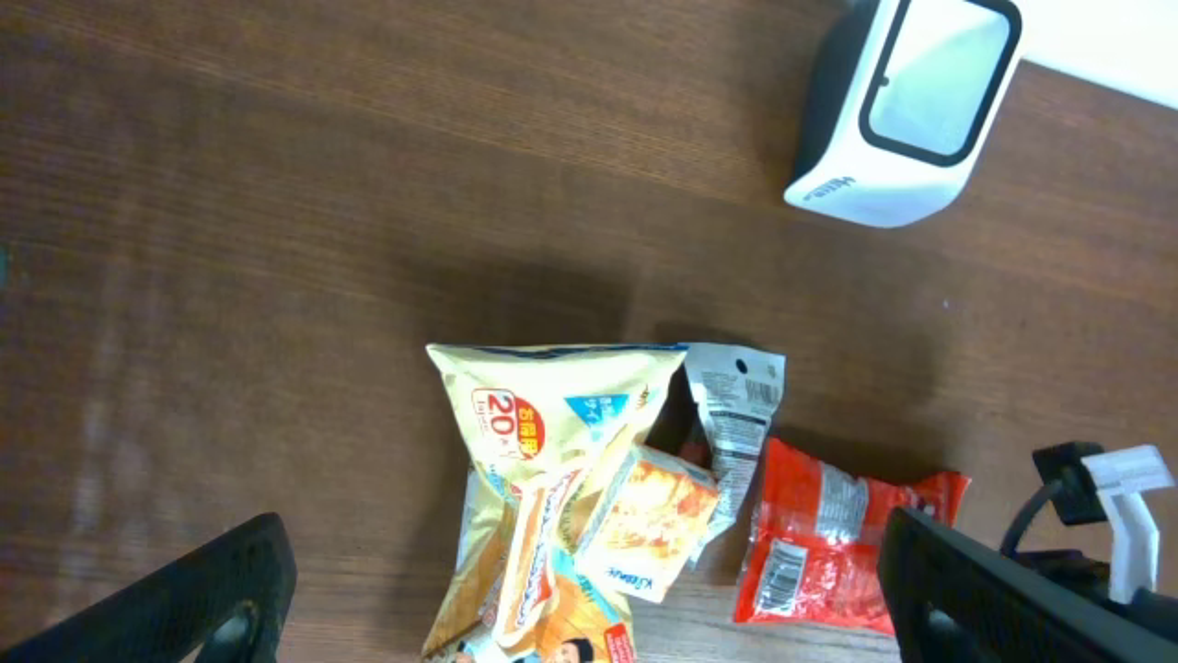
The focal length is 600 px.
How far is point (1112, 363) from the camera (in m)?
0.438
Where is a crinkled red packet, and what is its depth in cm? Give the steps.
Location: (819, 522)
Endpoints: (836, 625), (863, 478)
Size in pixels = √((863 - 836)² + (625 - 478)²) = 149 px
Actual size ≈ 8.7 cm
Distance = focal length · actual size / size in pixels = 600 · 8.7 / 149 = 35.0 cm
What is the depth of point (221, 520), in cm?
31.5
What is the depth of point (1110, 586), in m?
0.290
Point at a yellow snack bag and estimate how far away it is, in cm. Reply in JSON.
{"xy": [558, 404], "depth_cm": 28.6}
